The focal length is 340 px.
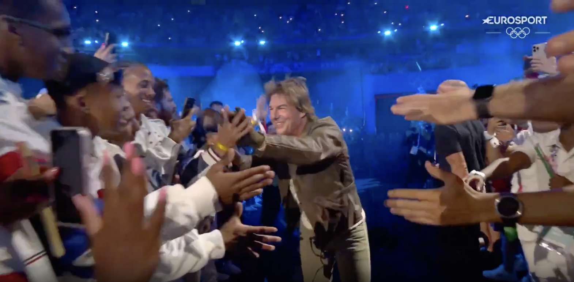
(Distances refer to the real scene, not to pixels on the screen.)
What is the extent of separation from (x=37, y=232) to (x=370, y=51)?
1.38 meters

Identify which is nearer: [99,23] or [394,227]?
[99,23]

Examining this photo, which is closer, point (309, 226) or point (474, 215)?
point (474, 215)

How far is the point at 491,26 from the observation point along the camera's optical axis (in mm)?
1490

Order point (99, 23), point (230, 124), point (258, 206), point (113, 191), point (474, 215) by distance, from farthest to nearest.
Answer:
1. point (258, 206)
2. point (99, 23)
3. point (230, 124)
4. point (474, 215)
5. point (113, 191)

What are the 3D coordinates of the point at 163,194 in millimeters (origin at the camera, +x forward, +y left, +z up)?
(751, 274, -119)

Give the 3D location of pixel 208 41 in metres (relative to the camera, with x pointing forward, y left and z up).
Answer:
(1.48, 0.34, 0.43)

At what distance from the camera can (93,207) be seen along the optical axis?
77 cm

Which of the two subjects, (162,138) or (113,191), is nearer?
(113,191)

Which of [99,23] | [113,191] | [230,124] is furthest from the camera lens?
[99,23]

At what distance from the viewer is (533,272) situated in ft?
3.96

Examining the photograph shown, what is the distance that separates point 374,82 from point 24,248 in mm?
1361

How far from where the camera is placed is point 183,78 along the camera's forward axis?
1.46 metres

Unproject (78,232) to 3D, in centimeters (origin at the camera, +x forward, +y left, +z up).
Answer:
(83, 51, -22)

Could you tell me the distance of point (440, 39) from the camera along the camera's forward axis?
1.54 meters

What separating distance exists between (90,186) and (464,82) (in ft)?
4.76

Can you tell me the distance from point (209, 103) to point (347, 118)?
63 centimetres

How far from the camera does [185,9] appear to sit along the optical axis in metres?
1.46

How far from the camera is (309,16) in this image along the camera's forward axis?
4.97 ft

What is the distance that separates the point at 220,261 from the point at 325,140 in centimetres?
79

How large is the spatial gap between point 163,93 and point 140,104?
0.13 metres

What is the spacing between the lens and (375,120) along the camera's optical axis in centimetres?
157

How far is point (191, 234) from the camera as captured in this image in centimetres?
108
